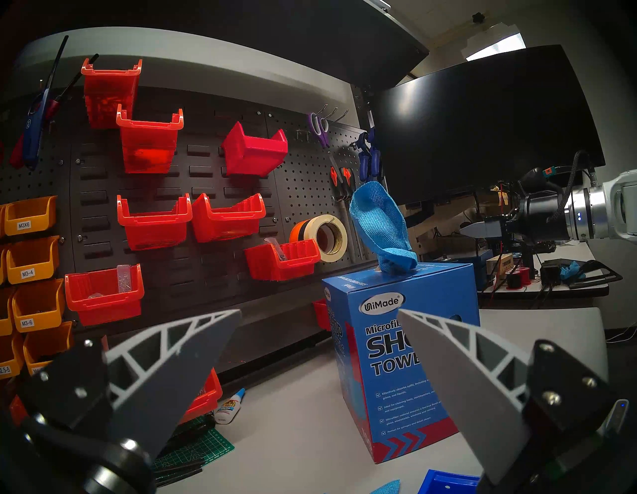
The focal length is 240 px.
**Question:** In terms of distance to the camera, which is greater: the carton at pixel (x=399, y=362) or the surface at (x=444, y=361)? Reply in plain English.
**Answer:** I think the carton at pixel (x=399, y=362).

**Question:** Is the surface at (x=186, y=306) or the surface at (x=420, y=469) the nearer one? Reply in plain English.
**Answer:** The surface at (x=420, y=469) is closest.

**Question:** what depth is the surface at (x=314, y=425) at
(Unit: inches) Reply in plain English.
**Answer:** 15.1 inches from the camera.

